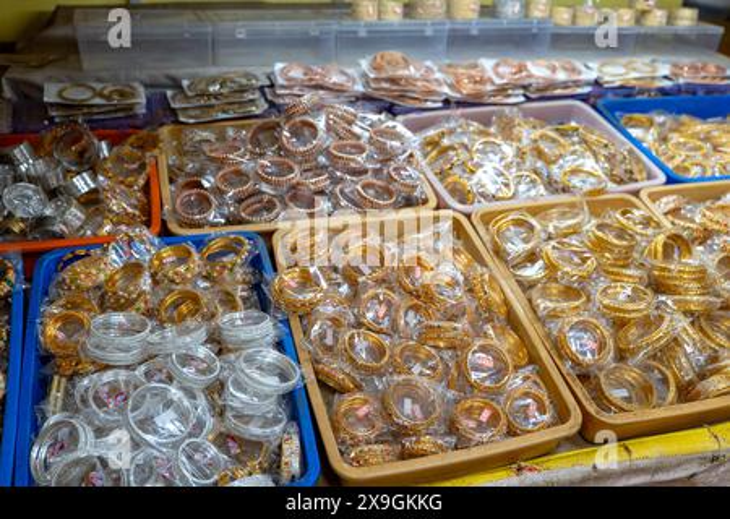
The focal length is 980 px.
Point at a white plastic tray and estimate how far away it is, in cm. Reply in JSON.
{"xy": [544, 114], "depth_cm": 160.3}
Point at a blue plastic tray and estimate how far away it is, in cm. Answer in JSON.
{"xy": [41, 381], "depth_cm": 103.7}
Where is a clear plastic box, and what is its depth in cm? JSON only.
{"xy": [145, 41], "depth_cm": 153.2}
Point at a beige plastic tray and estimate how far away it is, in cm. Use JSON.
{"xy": [464, 454], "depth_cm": 99.3}
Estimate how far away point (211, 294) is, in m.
1.13
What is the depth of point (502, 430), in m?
1.03
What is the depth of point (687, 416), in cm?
106.2
